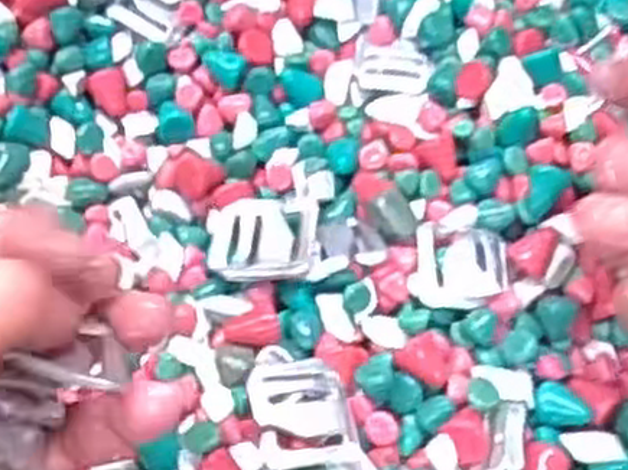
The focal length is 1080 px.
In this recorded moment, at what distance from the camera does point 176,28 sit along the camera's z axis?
1.305 ft

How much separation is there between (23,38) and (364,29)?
12.6 cm

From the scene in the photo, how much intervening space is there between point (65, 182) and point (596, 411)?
0.639ft

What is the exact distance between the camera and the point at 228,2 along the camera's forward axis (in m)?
0.41

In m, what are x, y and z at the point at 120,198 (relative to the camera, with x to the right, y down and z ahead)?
(-0.068, -0.013, 0.378)

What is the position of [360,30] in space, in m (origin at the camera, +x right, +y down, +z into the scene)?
(0.017, -0.077, 0.410)

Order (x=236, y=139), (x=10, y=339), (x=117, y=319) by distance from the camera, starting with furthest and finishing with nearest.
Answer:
(x=236, y=139), (x=117, y=319), (x=10, y=339)

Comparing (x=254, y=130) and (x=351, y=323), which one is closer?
(x=351, y=323)

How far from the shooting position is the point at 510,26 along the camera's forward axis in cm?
39.1

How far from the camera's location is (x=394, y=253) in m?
0.35

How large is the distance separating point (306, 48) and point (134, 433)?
0.675ft

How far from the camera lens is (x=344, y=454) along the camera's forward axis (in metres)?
0.32

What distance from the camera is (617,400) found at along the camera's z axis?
341 mm

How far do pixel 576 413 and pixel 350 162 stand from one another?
114 millimetres

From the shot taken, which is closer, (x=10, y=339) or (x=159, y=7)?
(x=10, y=339)

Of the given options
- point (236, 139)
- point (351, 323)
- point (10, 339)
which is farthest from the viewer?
point (236, 139)

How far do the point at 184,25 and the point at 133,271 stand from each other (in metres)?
0.10

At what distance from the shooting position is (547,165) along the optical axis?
36.5 centimetres

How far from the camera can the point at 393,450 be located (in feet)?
1.06

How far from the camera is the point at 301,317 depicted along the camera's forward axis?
345 mm

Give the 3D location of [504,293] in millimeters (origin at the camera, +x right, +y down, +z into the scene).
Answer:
(60, 18, 344)

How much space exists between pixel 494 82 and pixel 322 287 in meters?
0.10

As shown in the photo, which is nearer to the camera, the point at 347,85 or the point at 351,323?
the point at 351,323
